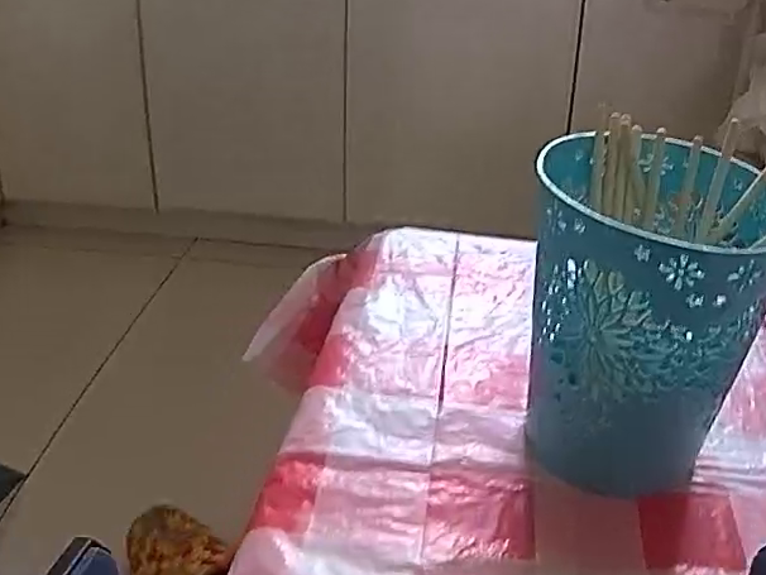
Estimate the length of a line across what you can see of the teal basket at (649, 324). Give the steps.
True size ~ 19.2 cm
Edge pixels: (659, 491), (673, 141)
Size in pixels = sqrt((673 - 659)**2 + (491 - 141)**2) = 350 px
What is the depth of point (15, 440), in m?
0.999
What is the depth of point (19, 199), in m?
1.436
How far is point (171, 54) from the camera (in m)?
1.238
